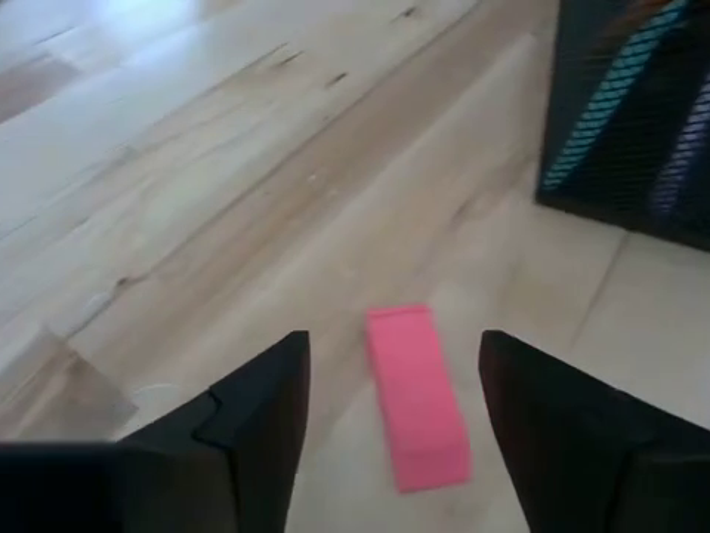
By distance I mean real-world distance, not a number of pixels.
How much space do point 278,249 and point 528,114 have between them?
13.5 centimetres

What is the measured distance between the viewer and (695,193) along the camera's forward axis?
177 mm

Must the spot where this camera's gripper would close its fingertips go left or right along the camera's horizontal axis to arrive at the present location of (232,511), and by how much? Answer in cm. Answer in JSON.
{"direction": "left", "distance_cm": 2.5}

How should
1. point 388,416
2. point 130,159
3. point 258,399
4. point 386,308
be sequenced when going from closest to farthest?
point 258,399
point 388,416
point 386,308
point 130,159

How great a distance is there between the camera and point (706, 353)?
0.498 feet

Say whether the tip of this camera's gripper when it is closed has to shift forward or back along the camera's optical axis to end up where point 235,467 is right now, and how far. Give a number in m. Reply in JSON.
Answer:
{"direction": "back", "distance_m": 0.051}

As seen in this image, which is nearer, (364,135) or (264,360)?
(264,360)

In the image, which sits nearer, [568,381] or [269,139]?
[568,381]

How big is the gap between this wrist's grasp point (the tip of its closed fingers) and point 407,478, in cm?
3.7

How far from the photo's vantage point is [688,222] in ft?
0.58

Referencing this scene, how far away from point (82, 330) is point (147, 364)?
2.3 cm

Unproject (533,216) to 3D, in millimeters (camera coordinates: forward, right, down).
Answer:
(181, 67, -19)

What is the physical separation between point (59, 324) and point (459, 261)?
127 mm

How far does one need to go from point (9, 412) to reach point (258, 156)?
11.7cm

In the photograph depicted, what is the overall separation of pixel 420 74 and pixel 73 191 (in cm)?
16.0

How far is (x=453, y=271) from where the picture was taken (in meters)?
0.16

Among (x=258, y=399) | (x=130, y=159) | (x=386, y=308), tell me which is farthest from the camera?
(x=130, y=159)

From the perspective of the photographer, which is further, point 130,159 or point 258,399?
point 130,159

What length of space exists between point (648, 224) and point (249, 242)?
14.7cm

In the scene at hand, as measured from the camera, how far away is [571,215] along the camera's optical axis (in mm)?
183

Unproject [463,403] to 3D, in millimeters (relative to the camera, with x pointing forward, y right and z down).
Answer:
(136, 31, 39)

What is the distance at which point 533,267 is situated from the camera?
16.7cm

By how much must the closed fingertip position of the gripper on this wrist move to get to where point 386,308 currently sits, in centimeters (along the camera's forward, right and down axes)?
(4.3, 0.0, -0.7)

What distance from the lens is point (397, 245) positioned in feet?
0.55

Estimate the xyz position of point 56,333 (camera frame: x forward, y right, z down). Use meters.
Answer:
(0.139, -0.087, 0.020)

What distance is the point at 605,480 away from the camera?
0.203ft

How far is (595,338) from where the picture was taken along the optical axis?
0.498 feet
